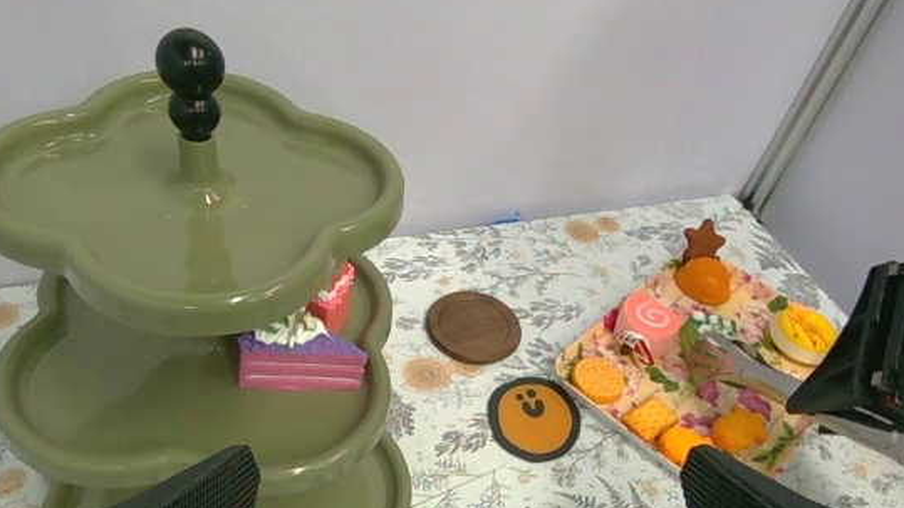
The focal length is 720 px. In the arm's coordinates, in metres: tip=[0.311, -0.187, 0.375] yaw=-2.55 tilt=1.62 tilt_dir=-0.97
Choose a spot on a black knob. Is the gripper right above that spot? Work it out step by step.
Black knob: pixel (190, 69)
Where the gripper would land: below the picture
Offset right in the picture ≈ -0.118 m
Offset up in the picture ≈ 0.219 m
Picture right, in the arm's axes = (cos(yaw), sin(yaw)) = (cos(-2.55), sin(-2.55)) = (-0.830, -0.558)
Picture up, in the arm's axes = (-sin(yaw), cos(yaw)) = (0.558, -0.830)
Move = offset right · picture right + offset up · picture up = -0.118 · (-0.830, -0.558) + 0.219 · (0.558, -0.830) = (0.220, -0.116) m
Goal = tip + move = (0.311, -0.187) + (0.220, -0.116) = (0.531, -0.303) m
Length of the move = √(0.220² + (-0.116)²) = 0.249 m
Lined up (within 0.02 m)? 0.249 ≥ 0.02, so no
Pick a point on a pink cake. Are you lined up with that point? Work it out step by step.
Pink cake: pixel (319, 364)
Where the gripper would land: below the picture
Offset right in the picture ≈ -0.051 m
Offset up in the picture ≈ 0.195 m
Picture right, in the arm's axes = (cos(yaw), sin(yaw)) = (cos(-2.55), sin(-2.55)) = (-0.830, -0.558)
Picture up, in the arm's axes = (-sin(yaw), cos(yaw)) = (0.558, -0.830)
Move = offset right · picture right + offset up · picture up = -0.051 · (-0.830, -0.558) + 0.195 · (0.558, -0.830) = (0.151, -0.133) m
Goal = tip + move = (0.311, -0.187) + (0.151, -0.133) = (0.462, -0.320) m
Length of the move = √(0.151² + (-0.133)²) = 0.201 m
Lined up (within 0.02 m)? 0.201 ≥ 0.02, so no
